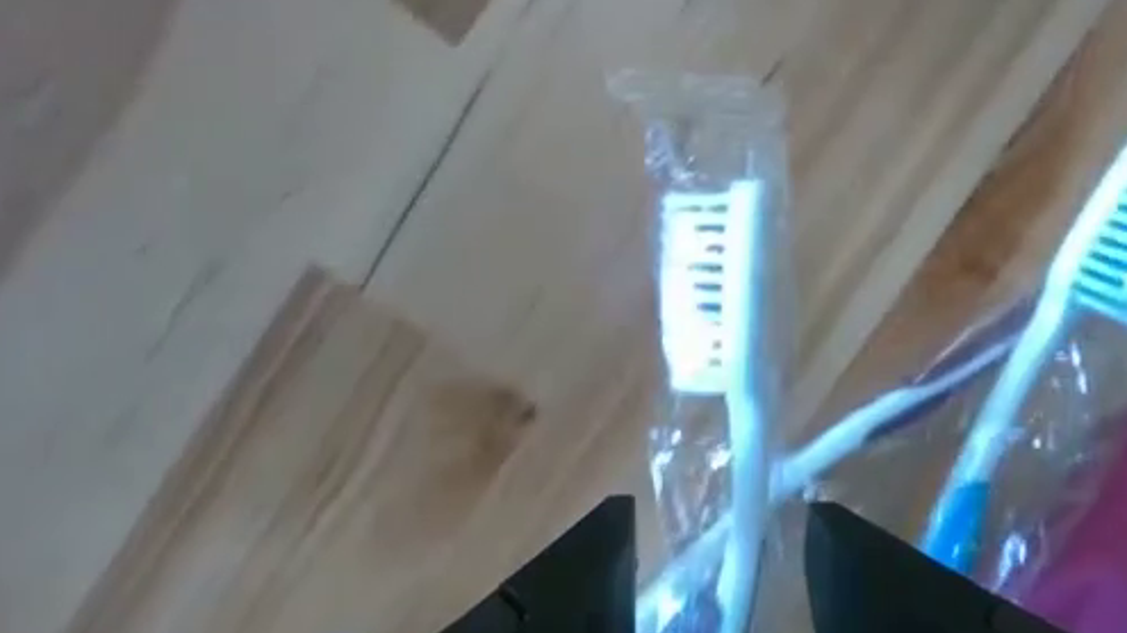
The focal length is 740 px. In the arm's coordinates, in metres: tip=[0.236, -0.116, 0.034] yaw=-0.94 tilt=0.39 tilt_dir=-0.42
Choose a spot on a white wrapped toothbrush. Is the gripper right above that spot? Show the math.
White wrapped toothbrush: at (718, 335)
Going straight down, the gripper lands at: (655, 491)
Error right in the image ≈ 0.010 m
Error up in the image ≈ 0.027 m
Image right, in the arm's axes = (cos(yaw), sin(yaw)) = (cos(-0.94), sin(-0.94)) = (0.590, -0.808)
Image up, in the arm's axes = (-sin(yaw), cos(yaw)) = (0.808, 0.590)
Move = error right × image right + error up × image up = 0.010 × (0.590, -0.808) + 0.027 × (0.808, 0.590) = (0.028, 0.008) m
Goal = tip + move = (0.236, -0.116) + (0.028, 0.008) = (0.264, -0.108) m
Length of the move = √(0.028² + 0.008²) = 0.029 m
Lined up (within 0.02 m)? 0.029 ≥ 0.02, so no
